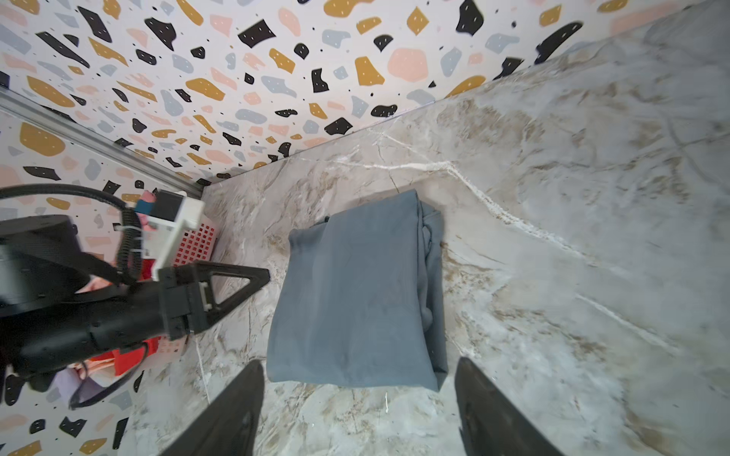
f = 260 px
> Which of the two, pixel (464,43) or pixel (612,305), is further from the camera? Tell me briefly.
Farther: pixel (464,43)
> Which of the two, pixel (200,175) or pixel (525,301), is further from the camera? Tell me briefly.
Farther: pixel (200,175)
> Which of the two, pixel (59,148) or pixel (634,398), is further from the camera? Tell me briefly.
Farther: pixel (59,148)
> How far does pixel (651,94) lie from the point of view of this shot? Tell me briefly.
The camera is 26.0 cm from pixel (651,94).
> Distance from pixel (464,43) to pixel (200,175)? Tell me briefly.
70.7 cm
